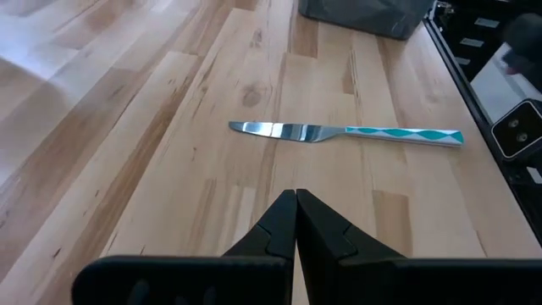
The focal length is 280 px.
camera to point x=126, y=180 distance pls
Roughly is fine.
206mm
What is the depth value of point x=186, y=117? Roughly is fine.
255mm
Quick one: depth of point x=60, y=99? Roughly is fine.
250mm
